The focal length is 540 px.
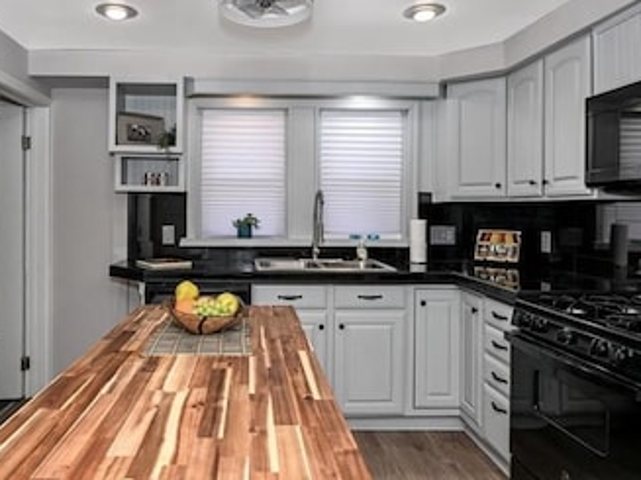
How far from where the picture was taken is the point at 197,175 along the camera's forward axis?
12.3ft

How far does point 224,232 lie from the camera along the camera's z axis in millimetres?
3845

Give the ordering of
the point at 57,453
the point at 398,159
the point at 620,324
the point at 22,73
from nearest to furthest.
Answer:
the point at 57,453 → the point at 620,324 → the point at 22,73 → the point at 398,159

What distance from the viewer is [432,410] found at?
347 cm

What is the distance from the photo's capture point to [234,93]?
11.6 feet

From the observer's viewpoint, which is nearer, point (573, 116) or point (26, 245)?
point (573, 116)

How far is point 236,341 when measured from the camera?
5.91 ft

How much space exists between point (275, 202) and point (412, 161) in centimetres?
103

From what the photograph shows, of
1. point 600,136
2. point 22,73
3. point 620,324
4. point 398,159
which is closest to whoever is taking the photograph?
point 620,324

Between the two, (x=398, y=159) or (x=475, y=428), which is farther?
(x=398, y=159)

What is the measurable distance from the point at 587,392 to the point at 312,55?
2503 millimetres

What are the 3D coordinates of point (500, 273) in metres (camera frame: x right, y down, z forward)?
(1.04, 0.19, 3.39)

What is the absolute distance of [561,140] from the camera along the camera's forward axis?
300cm

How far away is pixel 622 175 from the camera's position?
248 cm

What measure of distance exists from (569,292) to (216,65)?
2422 millimetres

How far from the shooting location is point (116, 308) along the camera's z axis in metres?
3.80

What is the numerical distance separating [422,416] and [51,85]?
130 inches

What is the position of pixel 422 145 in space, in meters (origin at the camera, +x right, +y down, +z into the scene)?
(0.70, -0.69, 3.99)

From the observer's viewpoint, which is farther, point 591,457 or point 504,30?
point 504,30

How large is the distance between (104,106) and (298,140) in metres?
1.43

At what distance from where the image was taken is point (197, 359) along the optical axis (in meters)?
1.58

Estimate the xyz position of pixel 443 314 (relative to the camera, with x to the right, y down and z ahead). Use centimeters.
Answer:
(72, 44, 343)

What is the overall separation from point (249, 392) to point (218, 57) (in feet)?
8.86
